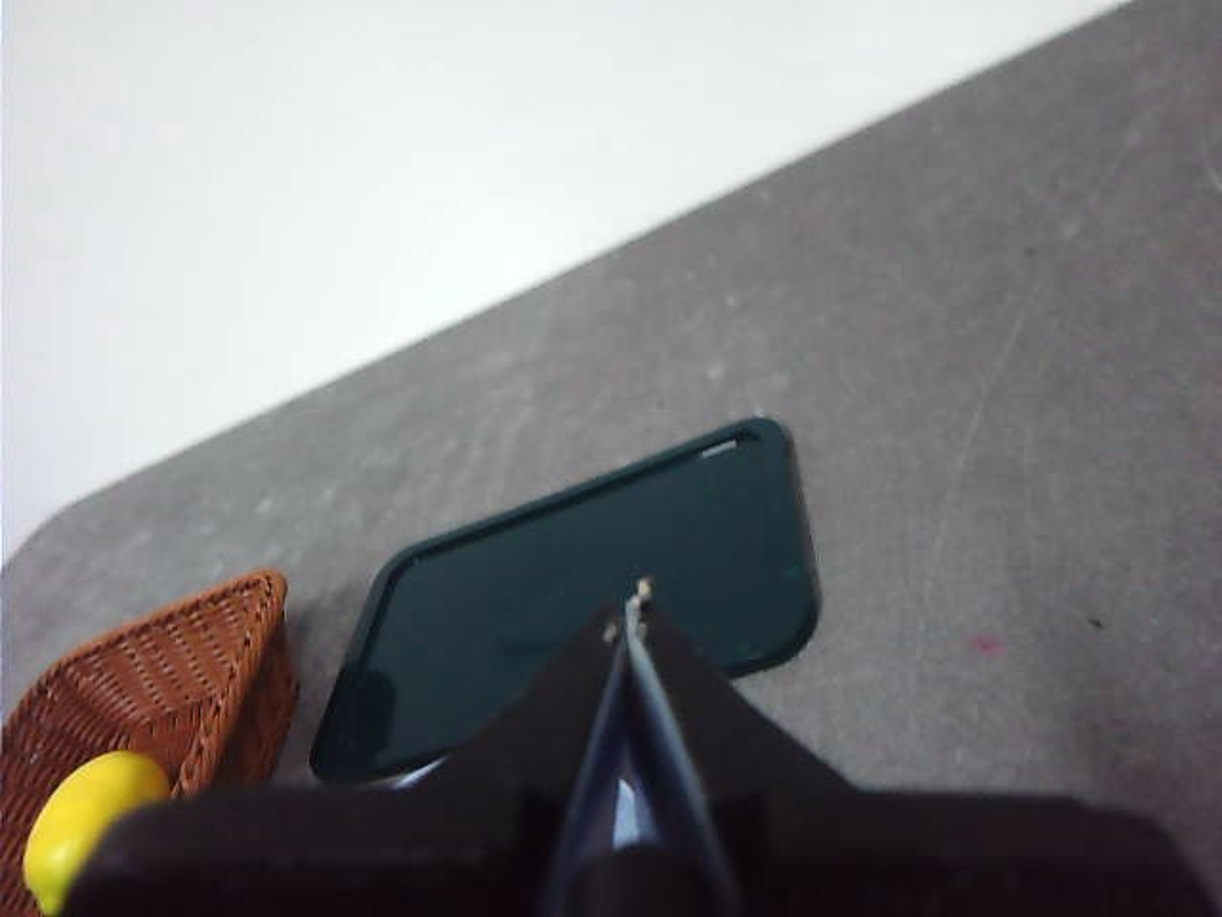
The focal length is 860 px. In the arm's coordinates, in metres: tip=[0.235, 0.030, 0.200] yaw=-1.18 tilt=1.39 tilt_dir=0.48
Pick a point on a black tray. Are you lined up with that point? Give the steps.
Black tray: at (575, 595)
Spot straight below the gripper: below the image
Offset right in the image: about -0.111 m
Offset up in the image: about 0.242 m
Image right, in the arm's axes = (cos(yaw), sin(yaw)) = (cos(-1.18), sin(-1.18)) = (0.381, -0.925)
Image up, in the arm's axes = (-sin(yaw), cos(yaw)) = (0.925, 0.381)
Move = offset right * image right + offset up * image up = -0.111 * (0.381, -0.925) + 0.242 * (0.925, 0.381) = (0.182, 0.195) m
Goal = tip + move = (0.235, 0.030) + (0.182, 0.195) = (0.417, 0.225) m
Distance to move = sqrt(0.182^2 + 0.195^2) = 0.267 m
Lined up (within 0.02 m)? 0.267 >= 0.02, so no
